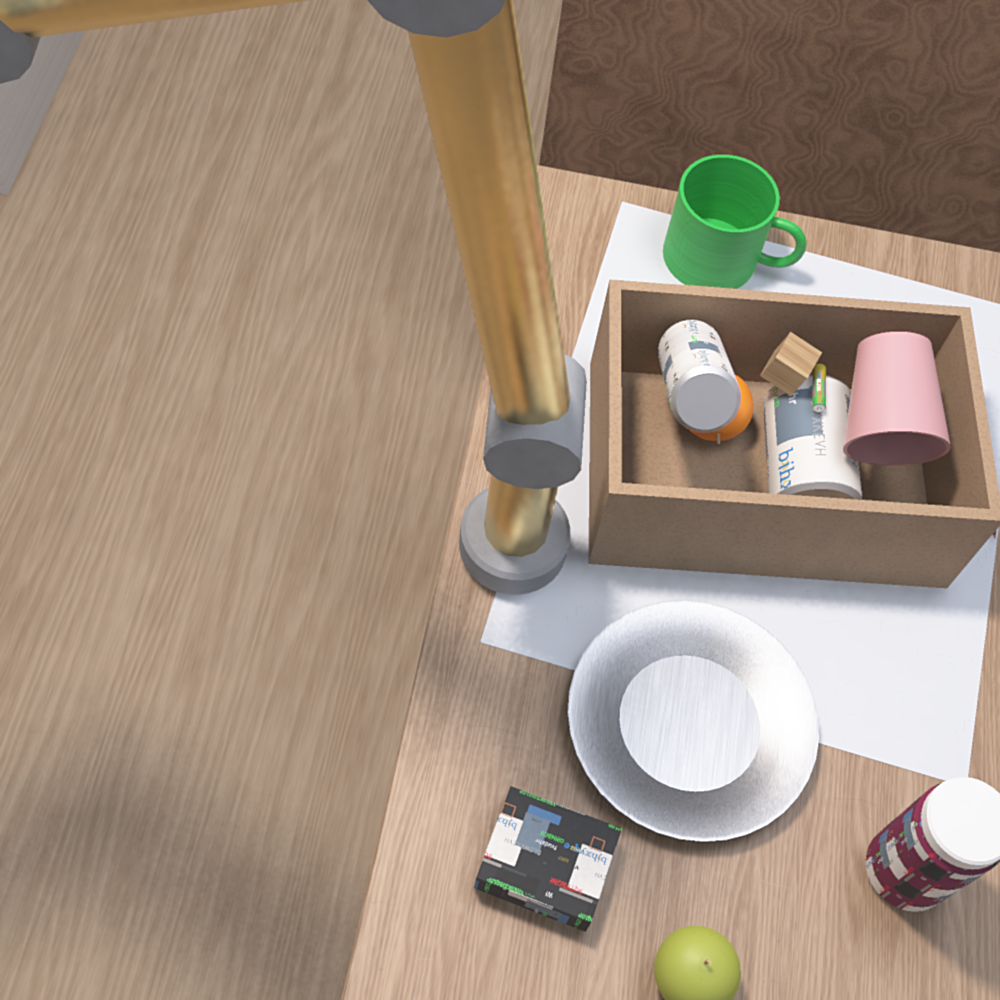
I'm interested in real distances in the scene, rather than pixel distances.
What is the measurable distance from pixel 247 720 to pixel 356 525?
0.355 metres

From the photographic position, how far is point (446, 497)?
2.214 m

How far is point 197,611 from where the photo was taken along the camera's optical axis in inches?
82.20

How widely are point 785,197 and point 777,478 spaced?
2.414 ft

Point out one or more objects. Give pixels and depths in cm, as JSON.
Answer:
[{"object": "can", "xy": [698, 377], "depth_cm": 103.1}, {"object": "battery", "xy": [819, 388], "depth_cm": 113.0}]

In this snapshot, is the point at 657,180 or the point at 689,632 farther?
the point at 657,180

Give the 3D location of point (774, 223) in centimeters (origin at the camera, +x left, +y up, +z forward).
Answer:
(-24.4, 24.6, 123.1)

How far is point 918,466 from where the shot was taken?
3.948 ft

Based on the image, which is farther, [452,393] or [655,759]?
[452,393]

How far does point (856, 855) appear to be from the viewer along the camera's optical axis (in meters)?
1.037

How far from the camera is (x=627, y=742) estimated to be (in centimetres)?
106.1

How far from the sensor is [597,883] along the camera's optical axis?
982 millimetres

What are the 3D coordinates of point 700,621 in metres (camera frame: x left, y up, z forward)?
(-0.160, -0.097, 1.104)

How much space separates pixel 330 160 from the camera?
99.80 inches

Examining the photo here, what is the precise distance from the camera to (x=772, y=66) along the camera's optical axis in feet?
5.170

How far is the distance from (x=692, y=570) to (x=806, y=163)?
2.488 ft

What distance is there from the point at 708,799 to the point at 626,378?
0.383 m

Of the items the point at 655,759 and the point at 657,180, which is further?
the point at 657,180
